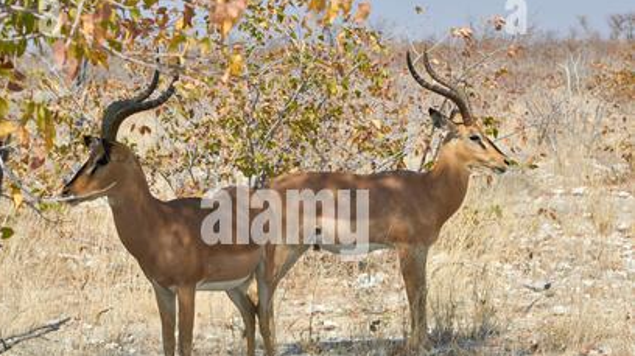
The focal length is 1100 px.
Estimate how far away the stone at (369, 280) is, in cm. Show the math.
Edge pixels: (354, 281), (384, 279)
Actual span ≈ 27.2 cm
Span in the image = sqrt((384 - 354)^2 + (281 - 279)^2) = 30 px
Depth = focal length * actual span / span in the image = 1100 * 27.2 / 30 = 997.3 cm
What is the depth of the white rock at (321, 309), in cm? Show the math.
Edge pixels: (307, 308), (333, 308)
Actual span ≈ 21.2 cm
Span in the image = 333 - 307 = 26 px
Depth = focal length * actual span / span in the image = 1100 * 21.2 / 26 = 896.9 cm
